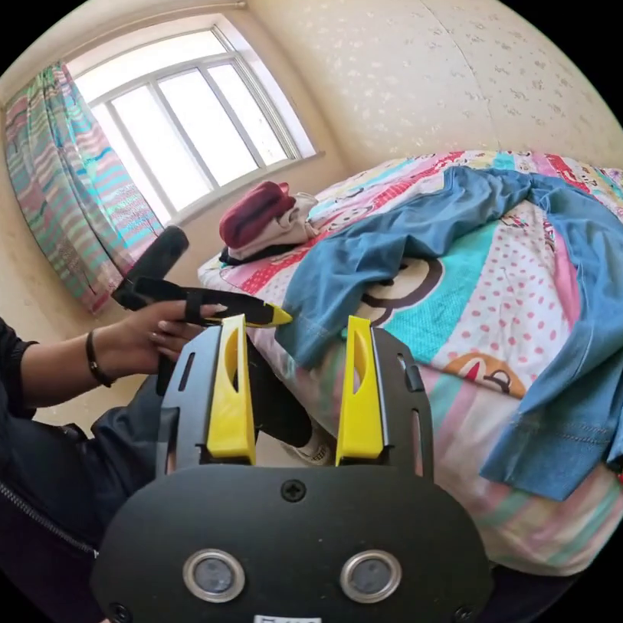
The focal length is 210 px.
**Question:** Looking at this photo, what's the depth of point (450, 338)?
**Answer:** 17.9 centimeters.

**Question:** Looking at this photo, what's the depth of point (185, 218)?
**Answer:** 125.7 centimeters.

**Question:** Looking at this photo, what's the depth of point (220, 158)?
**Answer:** 145.6 centimeters.

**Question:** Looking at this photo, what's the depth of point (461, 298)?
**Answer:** 21.3 centimeters.

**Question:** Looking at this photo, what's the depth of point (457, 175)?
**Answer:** 48.5 centimeters.

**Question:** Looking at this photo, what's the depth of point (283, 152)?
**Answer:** 177.3 centimeters.

